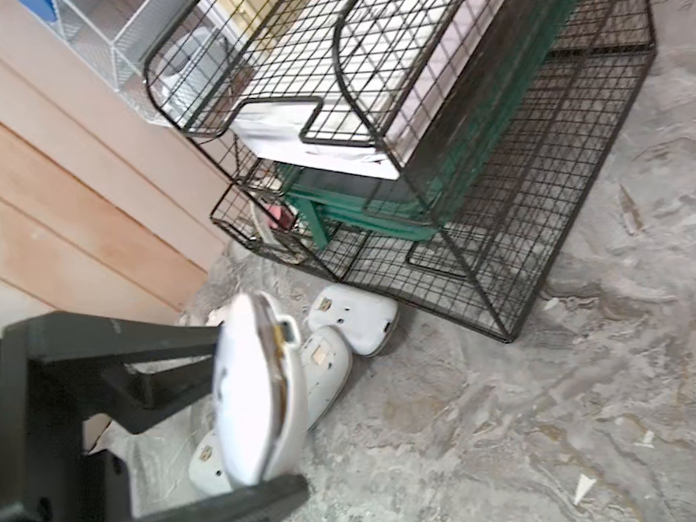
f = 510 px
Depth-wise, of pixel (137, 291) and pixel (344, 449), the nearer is pixel (344, 449).
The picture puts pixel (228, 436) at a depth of 18 cm.
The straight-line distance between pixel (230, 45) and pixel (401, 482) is 35 cm.
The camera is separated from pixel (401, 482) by 38 cm.
